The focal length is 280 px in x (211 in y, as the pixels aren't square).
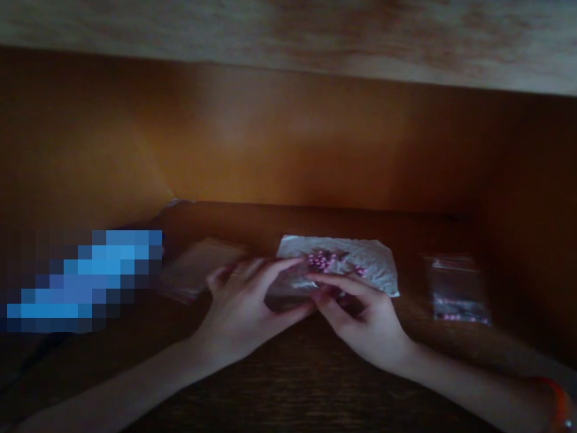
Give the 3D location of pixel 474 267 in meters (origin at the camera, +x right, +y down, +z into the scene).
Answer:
(0.254, 0.094, 0.341)

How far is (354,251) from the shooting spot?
420mm

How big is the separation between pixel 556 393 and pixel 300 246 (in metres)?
0.343

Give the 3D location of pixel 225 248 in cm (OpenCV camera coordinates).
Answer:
(-8.2, 5.9, 42.3)

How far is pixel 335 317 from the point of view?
253 millimetres

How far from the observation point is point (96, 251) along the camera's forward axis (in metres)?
0.392

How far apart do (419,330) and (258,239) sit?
0.286 m

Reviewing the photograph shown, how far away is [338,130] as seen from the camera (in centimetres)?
44.4

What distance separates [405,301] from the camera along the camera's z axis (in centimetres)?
33.5

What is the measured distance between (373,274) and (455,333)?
0.134m

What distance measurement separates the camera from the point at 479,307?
0.297m

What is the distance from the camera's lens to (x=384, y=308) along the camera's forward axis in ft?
0.797

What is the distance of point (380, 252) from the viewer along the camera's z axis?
415 millimetres

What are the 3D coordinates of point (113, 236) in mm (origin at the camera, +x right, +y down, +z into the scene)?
(-206, 34, 405)

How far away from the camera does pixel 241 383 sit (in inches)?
10.51

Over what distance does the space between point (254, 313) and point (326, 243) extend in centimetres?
20.5
